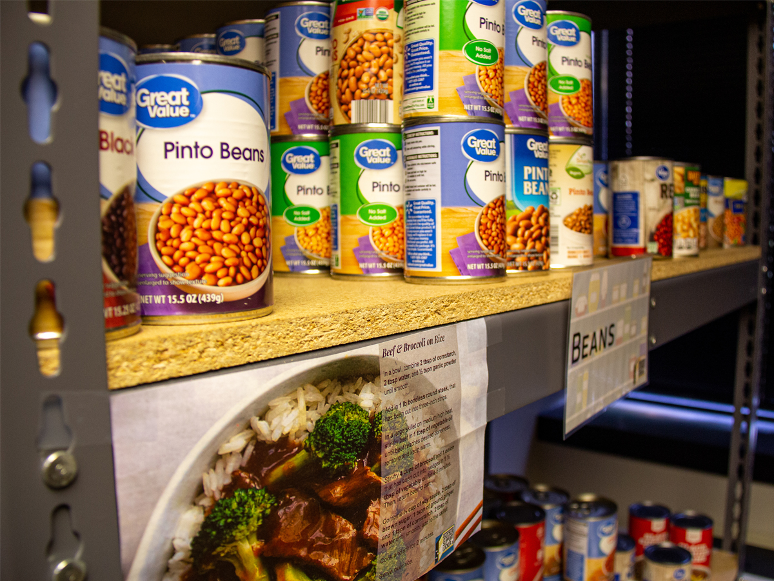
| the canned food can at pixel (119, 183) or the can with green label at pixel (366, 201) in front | the canned food can |
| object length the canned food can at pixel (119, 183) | 12 cm |
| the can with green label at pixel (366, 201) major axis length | 10 cm |
